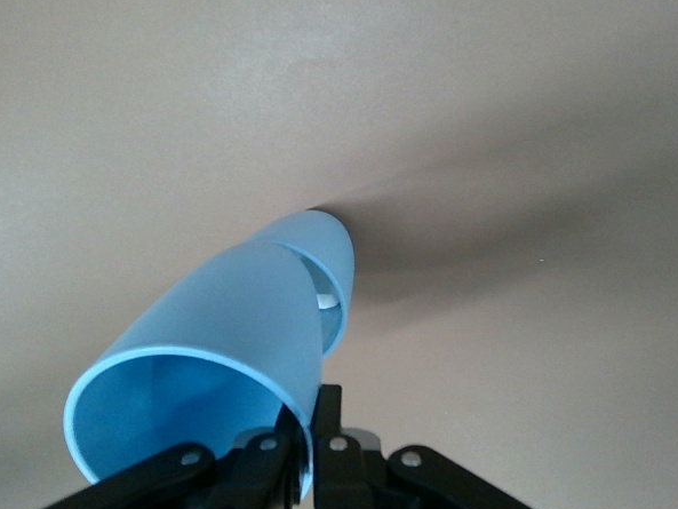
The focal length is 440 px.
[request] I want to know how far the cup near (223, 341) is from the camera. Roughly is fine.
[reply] 0.13 m
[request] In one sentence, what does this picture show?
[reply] A black gripper is pinching the rim of a light blue cup, with another light blue cup just behind it, against a plain greyish-beige surface with a soft shadow.
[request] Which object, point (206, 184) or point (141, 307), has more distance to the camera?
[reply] Point (141, 307)
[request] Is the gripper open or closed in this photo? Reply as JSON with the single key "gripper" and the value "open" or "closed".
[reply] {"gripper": "closed"}
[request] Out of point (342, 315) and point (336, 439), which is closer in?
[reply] Point (336, 439)
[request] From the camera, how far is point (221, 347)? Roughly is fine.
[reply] 0.13 m
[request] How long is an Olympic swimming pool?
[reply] 50 metres
